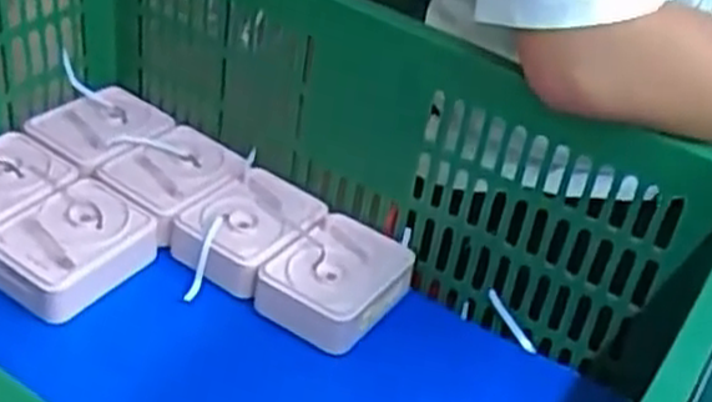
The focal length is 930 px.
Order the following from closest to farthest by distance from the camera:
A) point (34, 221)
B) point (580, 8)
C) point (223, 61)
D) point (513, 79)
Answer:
point (580, 8)
point (513, 79)
point (34, 221)
point (223, 61)

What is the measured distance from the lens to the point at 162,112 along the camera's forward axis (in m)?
0.97

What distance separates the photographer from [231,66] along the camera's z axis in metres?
0.89

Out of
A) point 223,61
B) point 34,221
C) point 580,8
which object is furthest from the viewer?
point 223,61

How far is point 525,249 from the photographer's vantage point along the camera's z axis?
79.6 cm

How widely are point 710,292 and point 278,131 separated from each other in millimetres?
459

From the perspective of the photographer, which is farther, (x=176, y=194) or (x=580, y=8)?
(x=176, y=194)

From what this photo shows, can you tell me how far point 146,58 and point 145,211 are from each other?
0.19 m

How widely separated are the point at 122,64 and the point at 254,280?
11.96 inches

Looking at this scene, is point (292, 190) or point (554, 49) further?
point (292, 190)

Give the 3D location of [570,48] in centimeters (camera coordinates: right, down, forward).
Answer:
(15.6, -11.1, 67.0)

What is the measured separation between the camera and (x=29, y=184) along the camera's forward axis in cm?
84.0

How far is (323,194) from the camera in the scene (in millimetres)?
903

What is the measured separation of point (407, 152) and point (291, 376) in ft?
0.71

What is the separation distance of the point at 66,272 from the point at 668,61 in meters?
0.50

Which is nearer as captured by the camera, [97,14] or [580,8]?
[580,8]

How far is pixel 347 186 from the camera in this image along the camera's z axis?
884 mm

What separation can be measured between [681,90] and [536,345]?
0.27m

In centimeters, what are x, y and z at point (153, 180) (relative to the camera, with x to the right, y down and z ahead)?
(-19.1, -1.9, 87.6)

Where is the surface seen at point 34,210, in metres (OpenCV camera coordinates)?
(-0.280, 0.008, 0.808)

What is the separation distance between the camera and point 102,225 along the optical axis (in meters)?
0.81

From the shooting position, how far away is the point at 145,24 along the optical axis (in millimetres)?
931

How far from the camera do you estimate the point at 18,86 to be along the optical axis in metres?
0.90
